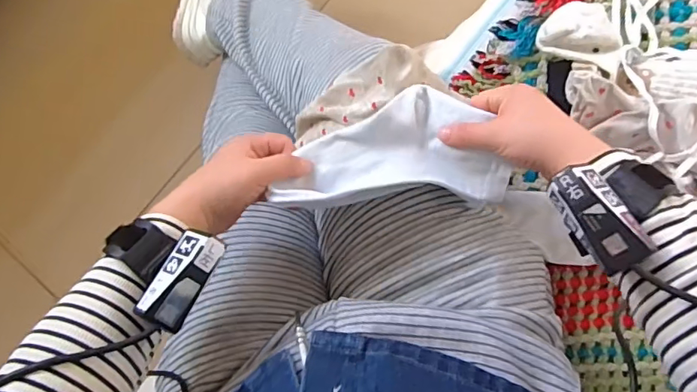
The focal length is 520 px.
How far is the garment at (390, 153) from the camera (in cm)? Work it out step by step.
Edge pixels: (269, 187), (509, 181)
Actual size ~ 20.4 cm
Size in pixels = sqrt((509 - 269)**2 + (187 - 181)**2) = 240 px
Distance = focal length * actual size / size in pixels = 520 * 20.4 / 240 = 44.2 cm
